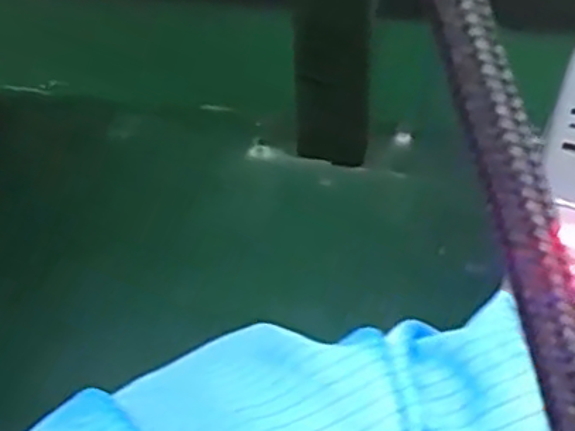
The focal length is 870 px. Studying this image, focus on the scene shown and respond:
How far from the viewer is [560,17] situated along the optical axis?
1453 millimetres

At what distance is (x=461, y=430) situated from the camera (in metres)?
0.226

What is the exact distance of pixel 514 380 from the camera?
0.742 feet

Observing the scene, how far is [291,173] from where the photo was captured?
53.0 centimetres
